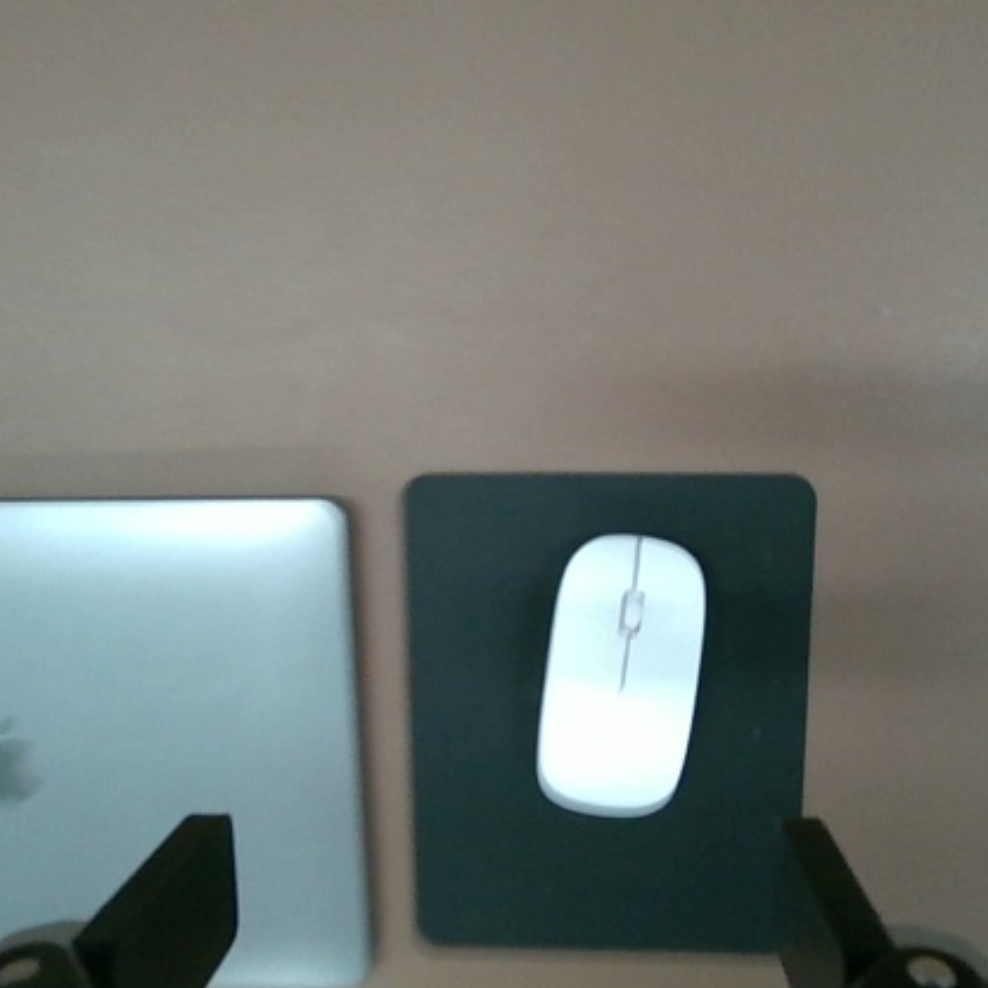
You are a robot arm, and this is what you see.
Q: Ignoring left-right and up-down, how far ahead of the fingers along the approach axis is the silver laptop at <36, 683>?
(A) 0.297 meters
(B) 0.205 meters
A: B
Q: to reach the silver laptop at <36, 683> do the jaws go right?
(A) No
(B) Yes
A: A
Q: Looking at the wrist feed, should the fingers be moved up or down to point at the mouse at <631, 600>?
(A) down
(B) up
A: B
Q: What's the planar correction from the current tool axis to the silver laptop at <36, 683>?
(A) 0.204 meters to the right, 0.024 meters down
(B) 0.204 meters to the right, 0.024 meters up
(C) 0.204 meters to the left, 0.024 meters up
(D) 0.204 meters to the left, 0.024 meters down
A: D
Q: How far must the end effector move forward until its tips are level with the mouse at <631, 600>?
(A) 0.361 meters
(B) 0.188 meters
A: B
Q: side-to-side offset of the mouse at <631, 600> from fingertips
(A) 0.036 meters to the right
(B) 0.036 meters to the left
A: A
